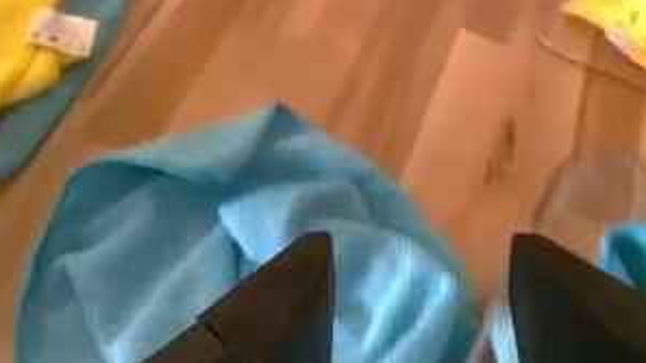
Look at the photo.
(1) In this picture, how far from the camera is the point at <460, 70> (millimeters)?
Solution: about 439 mm
(2) In this photo, does the point at <531, 288> lie less than 58 mm from the point the shot was taken from?
Solution: no
(3) What is the depth value of the point at <366, 261> (millimeters)?
Solution: about 337 mm
(4) I'd like to know which is nearer the camera: the point at <262, 144> or the point at <235, 359>.
Solution: the point at <235, 359>
(5) Tell me how far into the scene the point at <494, 201> sits, measured from the camera. Give it in millimeters.
Solution: about 397 mm
